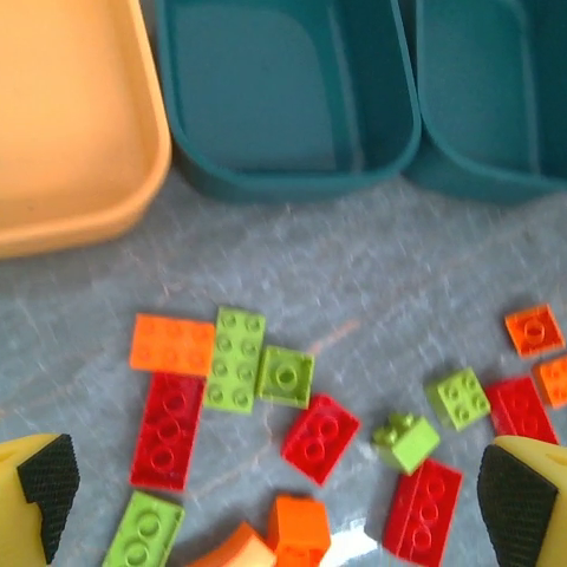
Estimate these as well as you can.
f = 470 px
Say whether the orange lego at x=168, y=345 is less than 400 mm from the pincer tips.

Yes.

The yellow-green lego at x=457, y=398: still ahead of the fingertips after they advance 400 mm in the direction they face?

No.

Give me the side offset to the yellow-green lego at x=457, y=398, measured from the fingertips. Measure in millimeters.

Right: 123 mm.

Which way is the green brick at x=144, y=538 from the fingertips, left or right, and how far? Measure in millimeters.

Left: 75 mm.

Based on the wrist camera, what up or down move of the end effector aligns it with the green brick at x=144, y=538? Measure in millimeters.

Down: 173 mm.

how far is the green brick at x=144, y=538 in front of gripper along the direction its pointing
Measure in millimeters.

About 104 mm.

